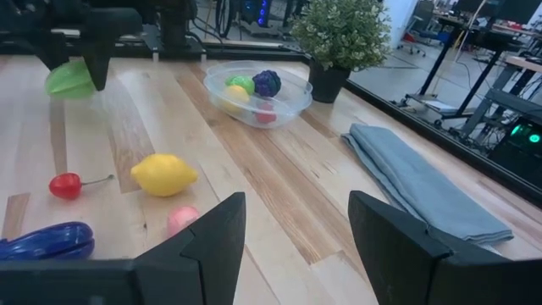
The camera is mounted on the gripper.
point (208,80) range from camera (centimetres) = 45
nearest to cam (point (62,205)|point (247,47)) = point (62,205)
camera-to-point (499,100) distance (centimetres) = 251
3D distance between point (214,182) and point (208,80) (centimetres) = 20
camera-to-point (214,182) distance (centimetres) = 32
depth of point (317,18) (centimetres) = 48
